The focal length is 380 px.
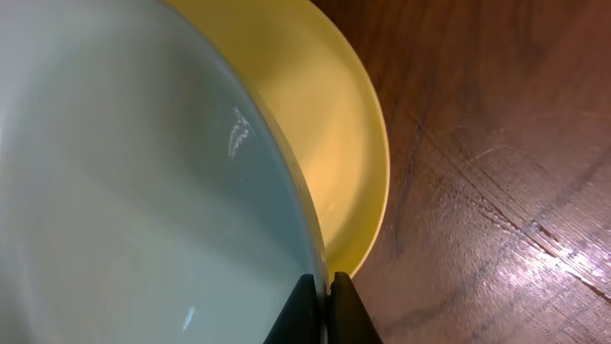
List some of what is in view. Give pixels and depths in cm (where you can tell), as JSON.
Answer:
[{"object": "pale yellow plate", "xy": [335, 136], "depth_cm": 17.6}, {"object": "clean mint-blue plate", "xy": [126, 182]}]

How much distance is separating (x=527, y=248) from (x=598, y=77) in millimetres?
82

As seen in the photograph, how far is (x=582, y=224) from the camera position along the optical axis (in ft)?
0.549

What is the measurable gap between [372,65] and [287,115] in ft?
0.148

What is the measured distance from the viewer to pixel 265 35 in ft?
0.547

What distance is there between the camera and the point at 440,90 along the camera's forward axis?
167mm

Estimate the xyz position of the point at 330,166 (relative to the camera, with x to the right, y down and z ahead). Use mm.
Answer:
(12, -3, 181)

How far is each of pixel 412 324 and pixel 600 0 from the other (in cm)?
17.3

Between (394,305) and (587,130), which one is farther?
(394,305)

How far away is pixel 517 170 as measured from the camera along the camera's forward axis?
0.168 m

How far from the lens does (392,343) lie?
209mm

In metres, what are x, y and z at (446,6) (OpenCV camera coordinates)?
(0.060, -0.071, 0.157)

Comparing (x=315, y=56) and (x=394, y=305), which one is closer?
(x=315, y=56)

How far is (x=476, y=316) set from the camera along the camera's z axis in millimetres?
192

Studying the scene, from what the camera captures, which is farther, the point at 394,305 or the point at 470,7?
the point at 394,305

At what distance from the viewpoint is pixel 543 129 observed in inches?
6.31

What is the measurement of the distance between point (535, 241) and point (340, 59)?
0.126 metres

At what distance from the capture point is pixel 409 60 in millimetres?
166
